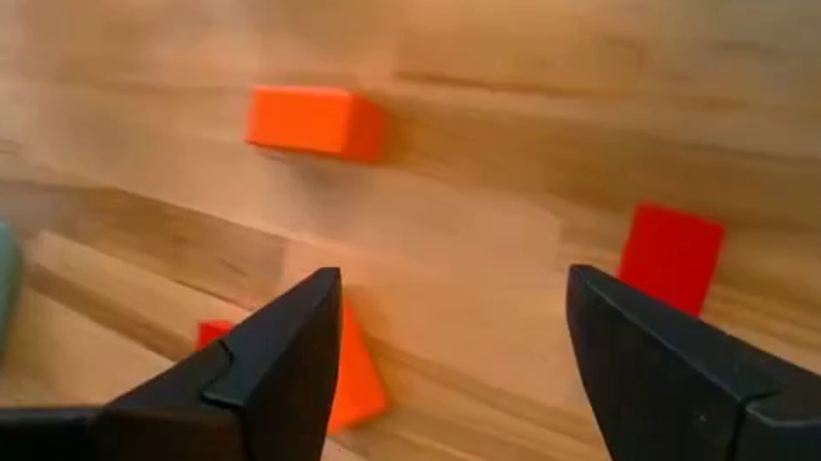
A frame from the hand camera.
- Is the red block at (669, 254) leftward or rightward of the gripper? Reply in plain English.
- In this image, the red block at (669, 254) sits on the gripper's right.
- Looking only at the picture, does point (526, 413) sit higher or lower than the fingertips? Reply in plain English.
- Point (526, 413) is lower in the picture.
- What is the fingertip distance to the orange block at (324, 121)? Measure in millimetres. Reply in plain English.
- The distance separating the orange block at (324, 121) from the fingertips is 163 mm.
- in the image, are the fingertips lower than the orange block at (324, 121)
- Yes.
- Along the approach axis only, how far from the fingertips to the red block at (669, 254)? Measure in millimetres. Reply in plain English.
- Along the gripper's pointing direction, the red block at (669, 254) lies ahead of the fingertips by 92 mm.
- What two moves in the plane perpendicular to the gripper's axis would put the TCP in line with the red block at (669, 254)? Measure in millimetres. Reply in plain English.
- Aligning the claw with the red block at (669, 254) in gripper coordinates takes 86 mm right and 39 mm down.
